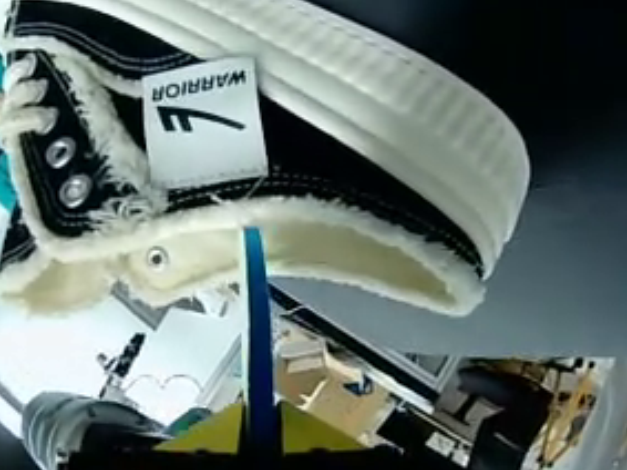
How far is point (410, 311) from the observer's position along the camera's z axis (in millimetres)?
403

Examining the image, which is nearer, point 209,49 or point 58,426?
point 209,49

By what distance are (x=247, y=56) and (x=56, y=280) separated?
12.3 centimetres

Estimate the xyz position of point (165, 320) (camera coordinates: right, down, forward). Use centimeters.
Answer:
(-103.9, 61.1, 314.1)

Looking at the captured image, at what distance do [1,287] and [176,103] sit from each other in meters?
0.085

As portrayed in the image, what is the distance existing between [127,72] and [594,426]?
6.324 ft

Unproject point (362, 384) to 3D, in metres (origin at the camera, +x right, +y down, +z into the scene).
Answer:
(0.181, 0.527, 1.587)

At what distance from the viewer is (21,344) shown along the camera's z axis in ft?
9.973

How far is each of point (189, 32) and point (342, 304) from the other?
0.492 m

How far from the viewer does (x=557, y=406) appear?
2.466 metres

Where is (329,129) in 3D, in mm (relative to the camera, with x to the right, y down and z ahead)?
(5, -28, 125)

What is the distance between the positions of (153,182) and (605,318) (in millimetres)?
203

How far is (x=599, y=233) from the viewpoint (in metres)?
0.143

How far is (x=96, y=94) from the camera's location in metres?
0.136

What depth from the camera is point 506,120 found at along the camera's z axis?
0.128 m

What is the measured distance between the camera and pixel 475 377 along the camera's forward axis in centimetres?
217.3

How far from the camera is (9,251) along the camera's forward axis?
0.433 ft

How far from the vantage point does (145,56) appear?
0.443ft

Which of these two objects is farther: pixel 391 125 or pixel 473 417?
pixel 473 417

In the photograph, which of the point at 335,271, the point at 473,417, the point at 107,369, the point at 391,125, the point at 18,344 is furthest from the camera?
the point at 18,344

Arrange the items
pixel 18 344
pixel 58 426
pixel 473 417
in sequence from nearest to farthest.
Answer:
pixel 58 426
pixel 473 417
pixel 18 344

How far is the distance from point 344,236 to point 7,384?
3.874 metres

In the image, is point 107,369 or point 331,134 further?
point 107,369
